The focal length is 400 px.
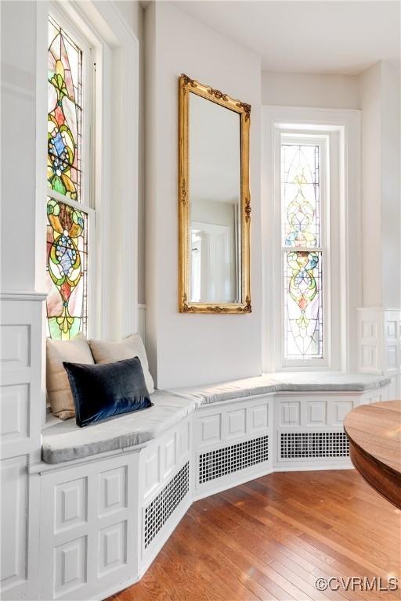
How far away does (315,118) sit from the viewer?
11.5 ft

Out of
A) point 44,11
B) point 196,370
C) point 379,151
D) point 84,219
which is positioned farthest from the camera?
point 379,151

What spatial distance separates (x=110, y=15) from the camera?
231 cm

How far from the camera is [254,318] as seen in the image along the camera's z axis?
3.13 metres

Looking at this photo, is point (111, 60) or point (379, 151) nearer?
point (111, 60)

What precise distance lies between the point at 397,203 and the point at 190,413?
2.56 m

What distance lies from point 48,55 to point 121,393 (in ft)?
5.59

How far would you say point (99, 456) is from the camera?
5.20ft

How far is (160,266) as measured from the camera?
263cm

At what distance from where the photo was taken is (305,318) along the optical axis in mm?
3561

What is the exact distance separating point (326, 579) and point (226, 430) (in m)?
1.04

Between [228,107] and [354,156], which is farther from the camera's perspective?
[354,156]

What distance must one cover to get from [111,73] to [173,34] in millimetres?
565

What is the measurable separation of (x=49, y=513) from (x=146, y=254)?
65.4 inches

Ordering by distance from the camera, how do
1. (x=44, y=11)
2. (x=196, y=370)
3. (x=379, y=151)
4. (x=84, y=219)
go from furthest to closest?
(x=379, y=151)
(x=196, y=370)
(x=84, y=219)
(x=44, y=11)

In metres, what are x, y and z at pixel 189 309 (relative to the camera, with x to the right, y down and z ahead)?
(-0.07, 0.06, 2.72)

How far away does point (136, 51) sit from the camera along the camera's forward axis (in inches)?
101

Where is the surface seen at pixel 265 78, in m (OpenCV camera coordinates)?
(0.56, -1.94, 3.50)

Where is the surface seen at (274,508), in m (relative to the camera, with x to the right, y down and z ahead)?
(0.43, 1.20, 2.31)

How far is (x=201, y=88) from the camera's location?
2.81m

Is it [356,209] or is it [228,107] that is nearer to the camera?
[228,107]

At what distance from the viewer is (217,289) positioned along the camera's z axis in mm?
2889

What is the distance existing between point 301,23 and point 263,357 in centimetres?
257
